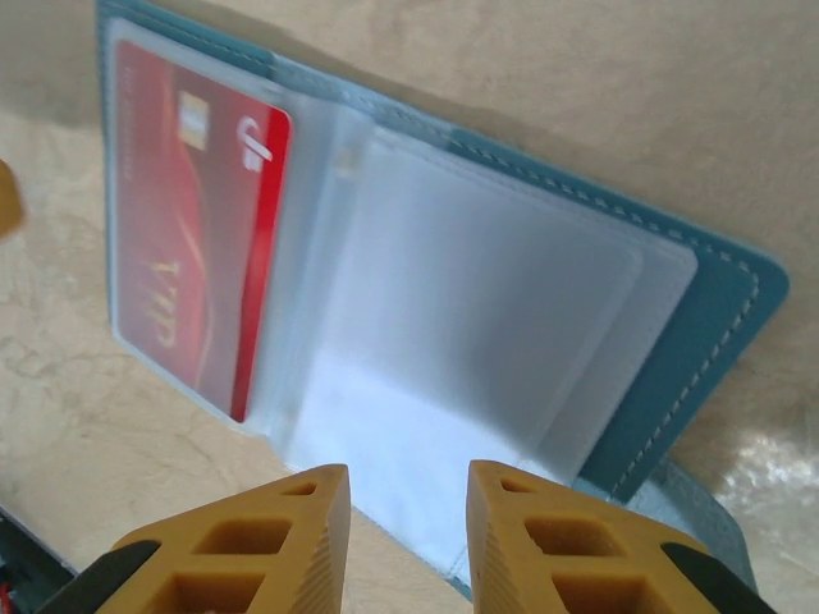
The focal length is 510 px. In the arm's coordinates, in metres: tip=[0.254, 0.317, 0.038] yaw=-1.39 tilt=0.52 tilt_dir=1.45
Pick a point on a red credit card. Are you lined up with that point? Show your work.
Red credit card: at (200, 146)
Going straight down, the gripper lands at: (455, 432)
Offset right in the picture ≈ -0.063 m
Offset up in the picture ≈ 0.060 m
Picture right, in the arm's axes = (cos(yaw), sin(yaw)) = (cos(-1.39), sin(-1.39)) = (0.180, -0.984)
Picture up, in the arm's axes = (-sin(yaw), cos(yaw)) = (0.984, 0.180)
Move = offset right × picture right + offset up × picture up = -0.063 × (0.180, -0.984) + 0.060 × (0.984, 0.180) = (0.048, 0.073) m
Target = tip + move = (0.254, 0.317) + (0.048, 0.073) = (0.302, 0.390) m
Distance to move = √(0.048² + 0.073²) = 0.087 m
Lined up (within 0.02 m)? 0.087 ≥ 0.02, so no
